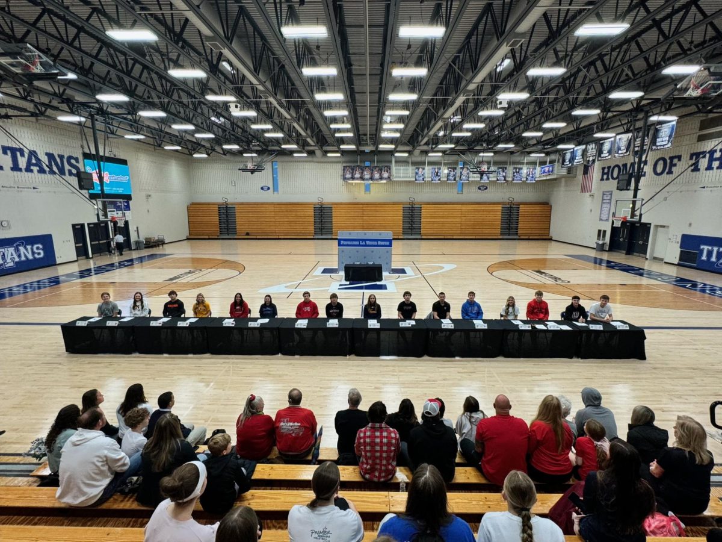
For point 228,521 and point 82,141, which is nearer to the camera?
point 228,521

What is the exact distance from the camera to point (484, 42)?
11008 mm

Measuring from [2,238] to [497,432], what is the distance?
2096 centimetres

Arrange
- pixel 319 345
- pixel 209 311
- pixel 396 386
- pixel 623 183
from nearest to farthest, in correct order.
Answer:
pixel 396 386
pixel 319 345
pixel 209 311
pixel 623 183

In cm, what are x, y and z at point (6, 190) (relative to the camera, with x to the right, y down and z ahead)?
(-1532, -347, 1617)

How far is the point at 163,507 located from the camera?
2262 millimetres

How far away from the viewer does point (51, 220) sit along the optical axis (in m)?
18.5

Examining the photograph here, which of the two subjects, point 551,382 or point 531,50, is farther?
point 531,50

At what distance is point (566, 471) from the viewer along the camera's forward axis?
3488 millimetres

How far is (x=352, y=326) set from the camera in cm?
790

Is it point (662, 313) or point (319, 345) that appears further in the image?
point (662, 313)

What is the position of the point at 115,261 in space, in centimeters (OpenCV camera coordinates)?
(-1334, -51, 2031)

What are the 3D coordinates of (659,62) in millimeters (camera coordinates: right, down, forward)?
(8821, -6156, 11055)

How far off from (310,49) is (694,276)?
18.3 m

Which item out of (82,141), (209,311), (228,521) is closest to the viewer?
(228,521)

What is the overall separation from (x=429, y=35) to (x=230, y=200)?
2729 centimetres

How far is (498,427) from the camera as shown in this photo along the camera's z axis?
139 inches

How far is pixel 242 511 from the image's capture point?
1.92 meters

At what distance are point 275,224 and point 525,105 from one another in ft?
69.1

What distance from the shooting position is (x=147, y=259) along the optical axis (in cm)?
2092

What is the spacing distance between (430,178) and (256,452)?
2684 cm

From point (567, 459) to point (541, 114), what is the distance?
2040 centimetres

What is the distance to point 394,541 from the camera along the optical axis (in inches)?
70.6
